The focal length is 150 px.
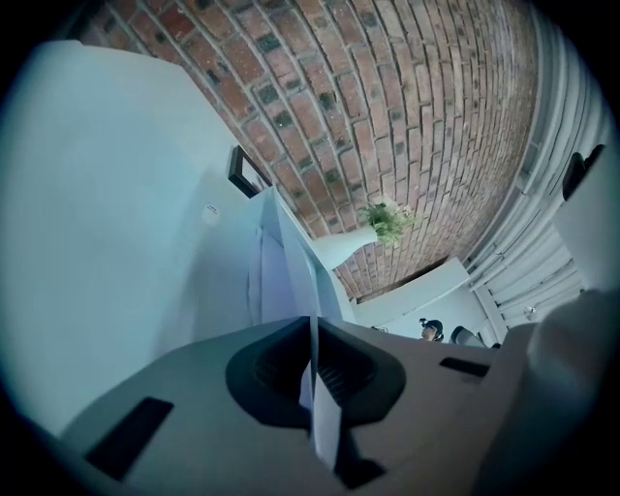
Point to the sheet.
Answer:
(284,262)

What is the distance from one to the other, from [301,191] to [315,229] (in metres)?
0.178

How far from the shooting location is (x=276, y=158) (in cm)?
34.5

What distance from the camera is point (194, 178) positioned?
0.129 meters

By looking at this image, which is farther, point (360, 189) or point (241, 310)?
point (360, 189)

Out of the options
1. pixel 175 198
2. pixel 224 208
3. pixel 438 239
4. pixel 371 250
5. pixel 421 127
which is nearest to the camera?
pixel 175 198

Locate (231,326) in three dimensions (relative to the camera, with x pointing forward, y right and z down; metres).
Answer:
(0.105, -0.065, 0.067)

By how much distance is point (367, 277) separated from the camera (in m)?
1.098

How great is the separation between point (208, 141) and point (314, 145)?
0.255 metres

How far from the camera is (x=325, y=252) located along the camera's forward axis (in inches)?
16.12

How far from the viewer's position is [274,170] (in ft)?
1.203

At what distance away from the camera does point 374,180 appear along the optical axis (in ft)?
1.482

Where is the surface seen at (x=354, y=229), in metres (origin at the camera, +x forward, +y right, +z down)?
(0.621, 0.195, -0.075)

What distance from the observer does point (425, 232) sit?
79.5 cm

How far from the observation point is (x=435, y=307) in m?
2.042

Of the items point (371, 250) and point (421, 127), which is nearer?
point (421, 127)

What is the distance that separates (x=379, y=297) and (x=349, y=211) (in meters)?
1.245

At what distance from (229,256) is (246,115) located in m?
0.330
